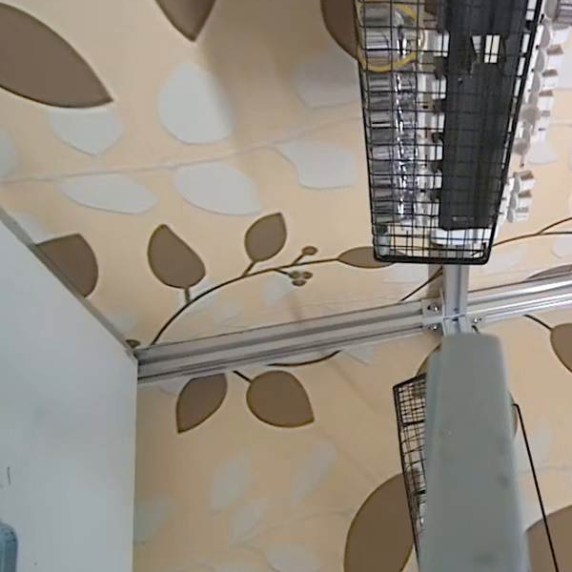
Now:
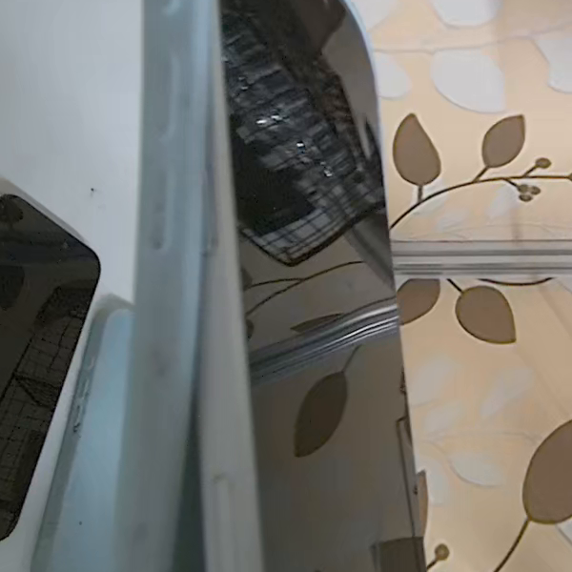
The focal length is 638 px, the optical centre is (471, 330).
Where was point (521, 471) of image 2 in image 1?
[340, 549]
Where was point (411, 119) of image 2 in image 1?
[163, 229]
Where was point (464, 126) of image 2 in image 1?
[222, 228]
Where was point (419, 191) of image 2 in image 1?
[186, 293]
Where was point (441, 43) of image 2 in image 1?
[182, 159]
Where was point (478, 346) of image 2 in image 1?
[276, 433]
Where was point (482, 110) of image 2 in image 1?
[238, 212]
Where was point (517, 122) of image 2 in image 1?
[275, 219]
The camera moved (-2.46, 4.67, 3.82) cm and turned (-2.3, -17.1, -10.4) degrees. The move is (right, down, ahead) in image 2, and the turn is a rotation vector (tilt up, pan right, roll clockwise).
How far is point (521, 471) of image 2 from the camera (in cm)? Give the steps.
Same point in image 1: (340, 549)
Lens distortion: small, but non-square pixels can throw off triangulation
Estimated depth ~ 76.0 cm
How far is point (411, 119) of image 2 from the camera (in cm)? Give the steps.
Same point in image 1: (163, 229)
Lens distortion: small, but non-square pixels can throw off triangulation
Estimated depth ~ 67.2 cm
